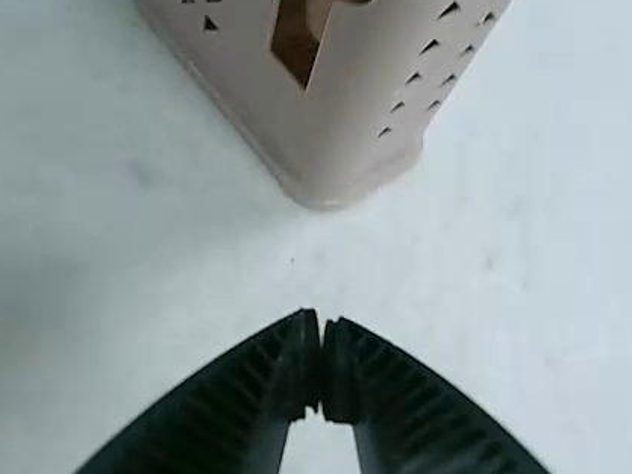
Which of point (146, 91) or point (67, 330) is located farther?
point (146, 91)

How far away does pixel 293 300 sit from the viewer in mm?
268

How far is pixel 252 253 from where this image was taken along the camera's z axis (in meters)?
0.273

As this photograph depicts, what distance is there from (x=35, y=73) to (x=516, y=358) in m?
0.228

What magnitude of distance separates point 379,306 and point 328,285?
0.023 meters

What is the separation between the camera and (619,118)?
0.347m

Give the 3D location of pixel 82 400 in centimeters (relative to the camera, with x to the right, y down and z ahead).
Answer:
(-7.8, 5.5, 23.6)

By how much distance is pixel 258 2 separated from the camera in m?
0.232

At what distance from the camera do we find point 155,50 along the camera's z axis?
1.002 feet

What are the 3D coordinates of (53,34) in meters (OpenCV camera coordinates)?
(-0.109, -0.085, 0.299)

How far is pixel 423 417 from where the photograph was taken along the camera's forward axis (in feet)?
0.342

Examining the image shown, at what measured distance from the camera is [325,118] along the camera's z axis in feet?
0.779

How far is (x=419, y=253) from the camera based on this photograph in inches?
11.36

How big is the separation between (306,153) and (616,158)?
17.1cm

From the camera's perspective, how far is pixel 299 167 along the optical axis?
10.61 inches

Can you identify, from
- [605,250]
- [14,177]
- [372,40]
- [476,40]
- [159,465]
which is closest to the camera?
[159,465]

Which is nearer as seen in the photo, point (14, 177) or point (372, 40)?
point (372, 40)

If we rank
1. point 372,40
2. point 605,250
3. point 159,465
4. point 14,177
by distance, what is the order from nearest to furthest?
point 159,465 < point 372,40 < point 14,177 < point 605,250

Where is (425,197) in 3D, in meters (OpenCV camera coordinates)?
(0.049, -0.018, 0.302)

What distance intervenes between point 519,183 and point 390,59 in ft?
0.452

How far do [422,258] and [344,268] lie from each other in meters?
0.035

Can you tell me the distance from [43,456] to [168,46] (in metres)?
0.174
